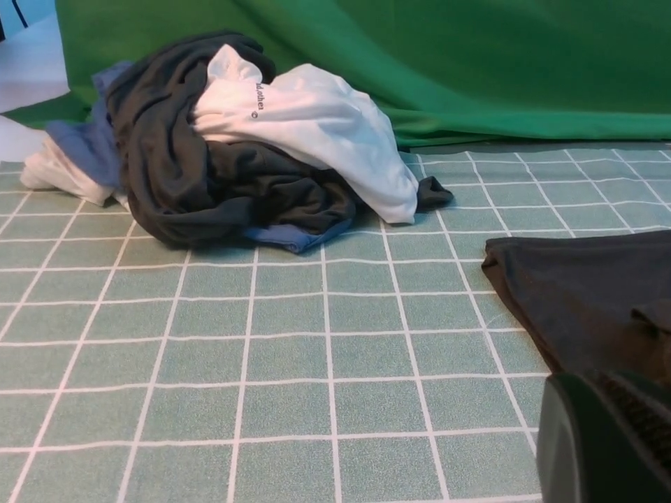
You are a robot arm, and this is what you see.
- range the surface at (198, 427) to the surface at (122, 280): 148 millimetres.
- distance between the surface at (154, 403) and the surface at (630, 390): 270 millimetres.
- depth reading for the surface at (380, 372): 348 millimetres.
